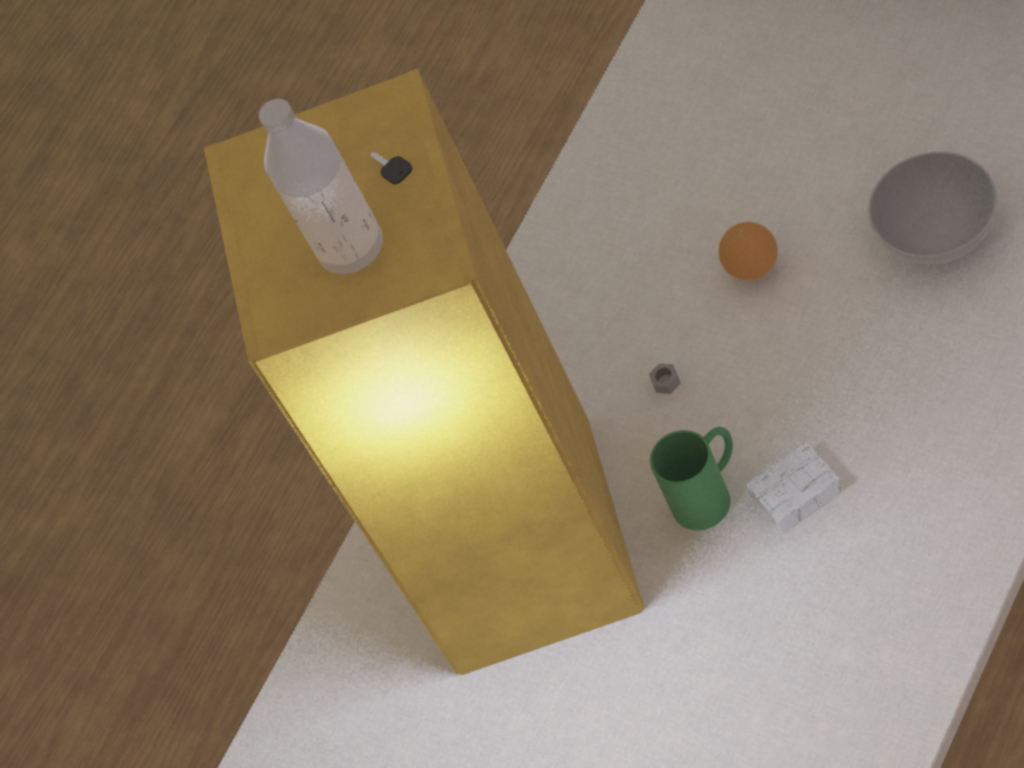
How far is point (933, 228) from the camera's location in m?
3.283

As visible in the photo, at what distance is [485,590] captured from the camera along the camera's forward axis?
9.848ft

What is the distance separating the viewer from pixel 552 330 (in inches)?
132.46

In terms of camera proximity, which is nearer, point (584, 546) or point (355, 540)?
point (584, 546)

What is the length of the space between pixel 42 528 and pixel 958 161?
169.5cm

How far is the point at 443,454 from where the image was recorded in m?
2.772

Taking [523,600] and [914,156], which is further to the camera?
[914,156]

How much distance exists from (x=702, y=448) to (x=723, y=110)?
55.9 cm

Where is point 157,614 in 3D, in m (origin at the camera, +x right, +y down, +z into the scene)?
(-0.541, 0.352, 4.112)

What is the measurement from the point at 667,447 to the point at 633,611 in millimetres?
193

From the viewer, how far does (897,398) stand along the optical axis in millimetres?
3175

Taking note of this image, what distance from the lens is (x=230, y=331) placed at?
4.364 metres

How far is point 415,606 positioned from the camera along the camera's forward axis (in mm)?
3002

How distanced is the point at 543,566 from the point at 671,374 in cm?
39.1

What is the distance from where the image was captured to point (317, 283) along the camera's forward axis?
2609 millimetres

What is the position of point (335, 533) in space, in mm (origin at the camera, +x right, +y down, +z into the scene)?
(-269, 227, 4101)

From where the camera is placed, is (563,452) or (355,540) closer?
(563,452)
